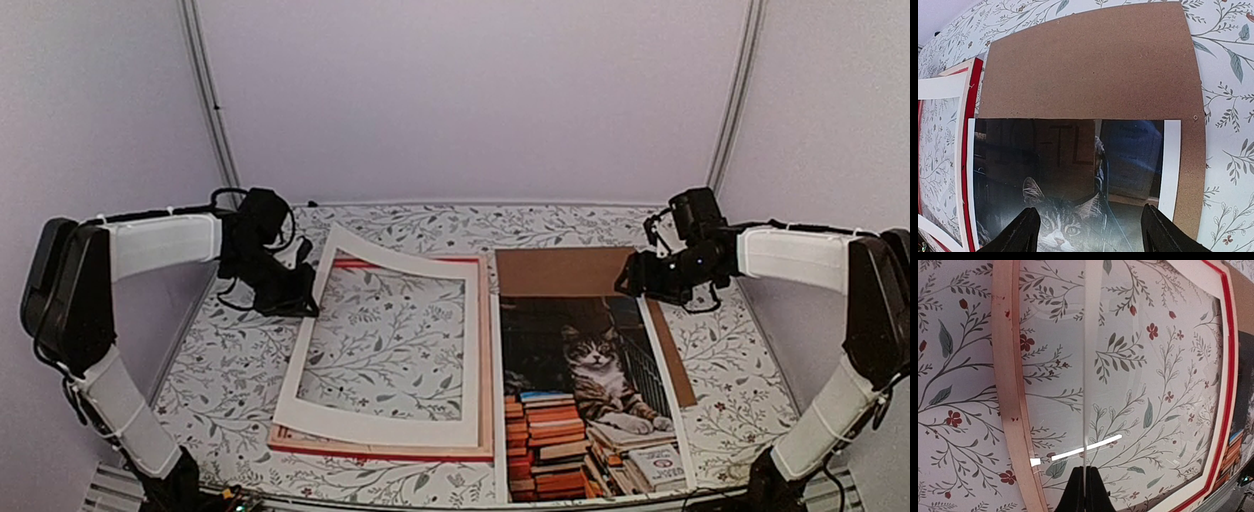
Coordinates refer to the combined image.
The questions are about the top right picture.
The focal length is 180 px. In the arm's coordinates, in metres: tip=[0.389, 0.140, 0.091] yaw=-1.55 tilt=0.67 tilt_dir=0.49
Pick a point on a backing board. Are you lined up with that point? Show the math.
Backing board: pixel (1091, 63)
Where the gripper would land if it went straight down: (1116, 188)
Gap right in the image: about -0.021 m
Gap up in the image: about 0.133 m
Image right, in the arm's axes = (cos(yaw), sin(yaw)) = (cos(-1.55), sin(-1.55)) = (0.021, -1.000)
Image up, in the arm's axes = (-sin(yaw), cos(yaw)) = (1.000, 0.021)
Move = gap right * image right + gap up * image up = -0.021 * (0.021, -1.000) + 0.133 * (1.000, 0.021) = (0.133, 0.024) m
Target = tip + move = (0.389, 0.140) + (0.133, 0.024) = (0.522, 0.164) m
Length of the move = sqrt(0.133^2 + 0.024^2) = 0.135 m
Lined up (within 0.02 m)? 0.135 >= 0.02, so no
